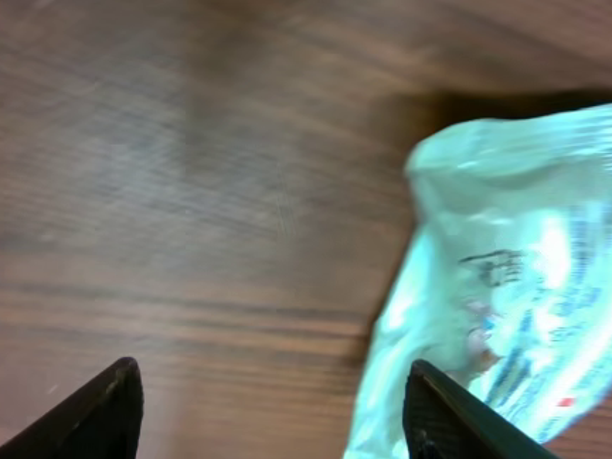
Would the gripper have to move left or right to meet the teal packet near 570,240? right
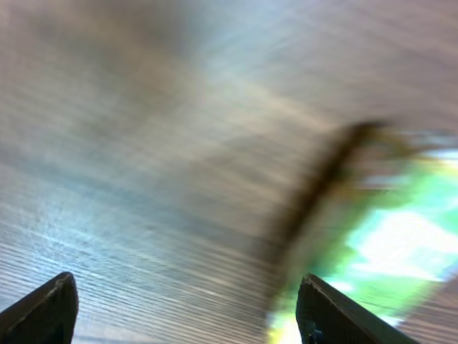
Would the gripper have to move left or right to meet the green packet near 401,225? right
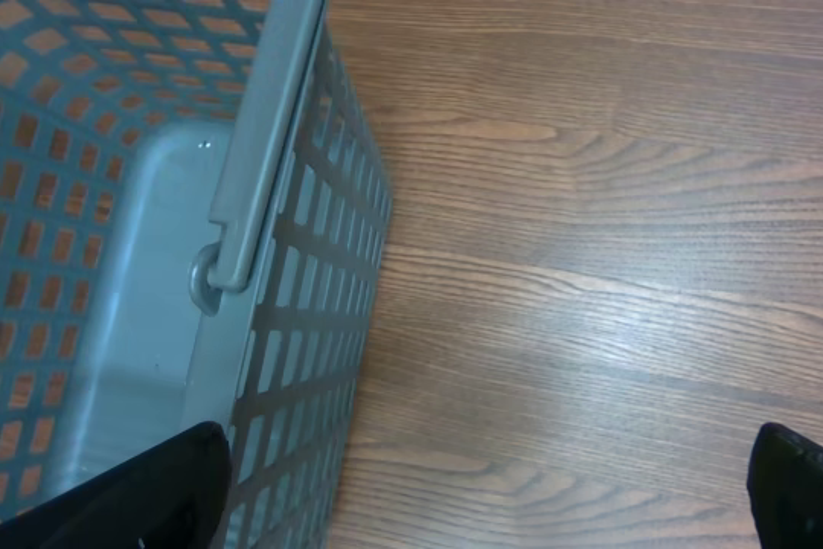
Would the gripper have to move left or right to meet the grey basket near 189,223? left
